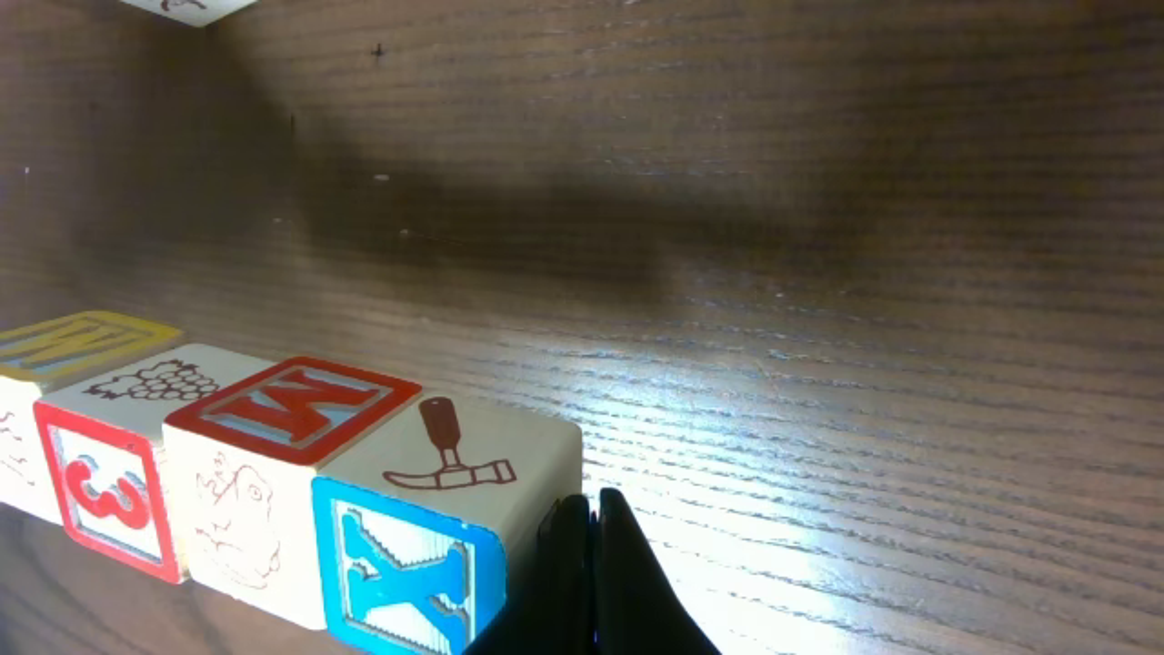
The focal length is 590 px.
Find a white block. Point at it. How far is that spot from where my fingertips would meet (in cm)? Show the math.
Where the fingertips would meet: pixel (575, 541), depth ≈ 9.5 cm
White block: pixel (99, 417), depth ≈ 9.5 cm
Ahead = object depth − fingertip depth = 9.5 − 9.5 = 0.0 cm
Right of the fingertips ≈ -7.7 cm
Down from the fingertips ≈ -2.0 cm
Distance = √(ahead² + right² + down²) = √(0.0² + (-7.7)² + (-2.0)²) = 8.0 cm
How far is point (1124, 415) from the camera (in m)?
0.119
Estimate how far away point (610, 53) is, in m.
0.145
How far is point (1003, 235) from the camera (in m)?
0.122
